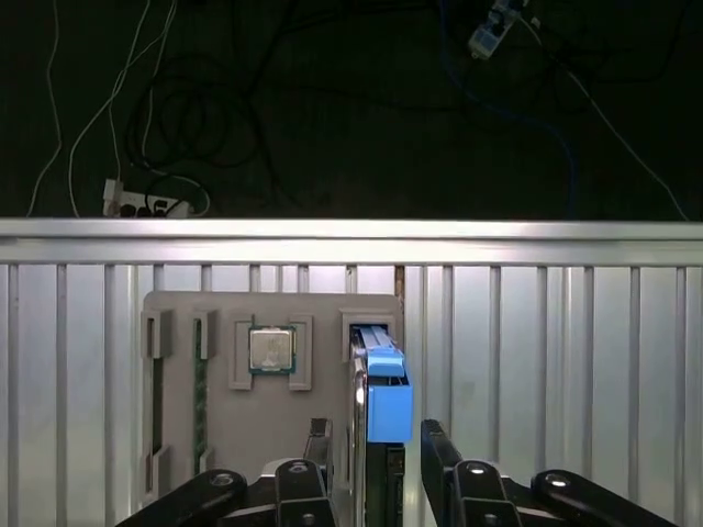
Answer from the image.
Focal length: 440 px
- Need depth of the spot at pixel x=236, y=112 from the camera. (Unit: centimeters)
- Its depth is about 118.6 centimeters.
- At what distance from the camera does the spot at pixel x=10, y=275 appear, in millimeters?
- About 354 millimeters from the camera.
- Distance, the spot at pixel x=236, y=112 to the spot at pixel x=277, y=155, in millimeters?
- It comes to 163 millimeters.
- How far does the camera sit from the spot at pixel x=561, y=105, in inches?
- About 47.3 inches.
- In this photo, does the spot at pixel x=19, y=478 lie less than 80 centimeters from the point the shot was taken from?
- yes
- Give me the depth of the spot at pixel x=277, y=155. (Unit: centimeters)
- I'd say 118.6 centimeters.
